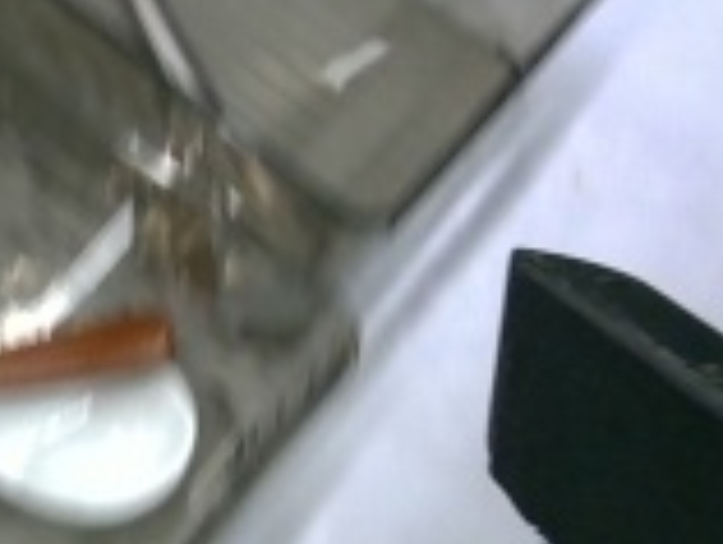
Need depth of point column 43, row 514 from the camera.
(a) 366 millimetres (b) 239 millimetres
b
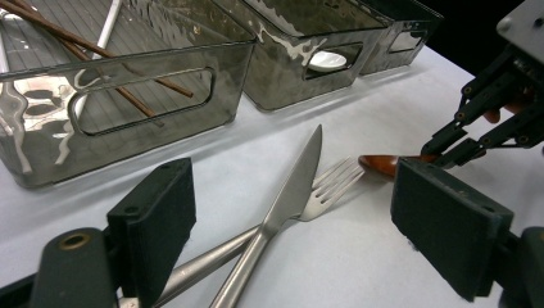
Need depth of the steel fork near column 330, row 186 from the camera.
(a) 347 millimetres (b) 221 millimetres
b
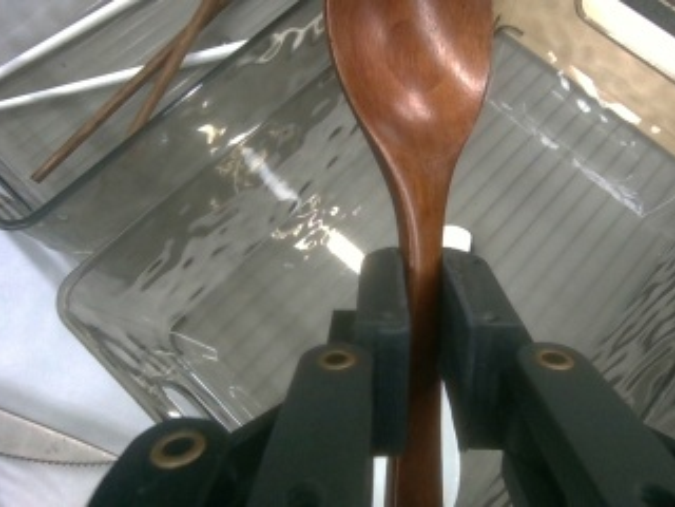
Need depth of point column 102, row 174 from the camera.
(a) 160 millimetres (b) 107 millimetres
a
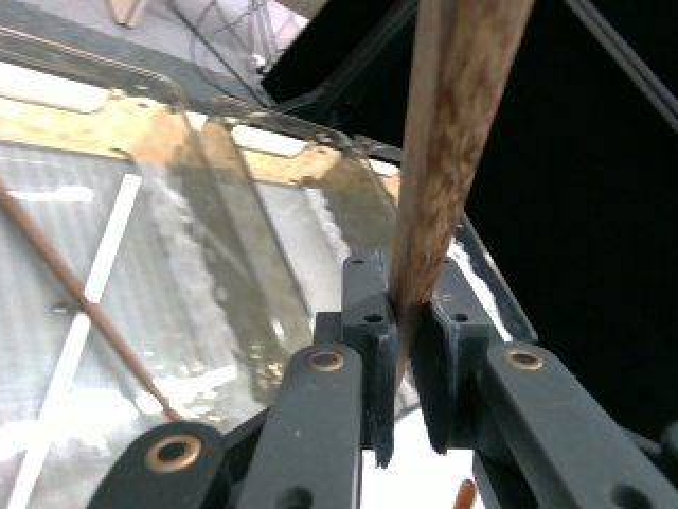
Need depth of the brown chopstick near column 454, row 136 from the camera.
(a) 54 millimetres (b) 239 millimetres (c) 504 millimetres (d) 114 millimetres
a
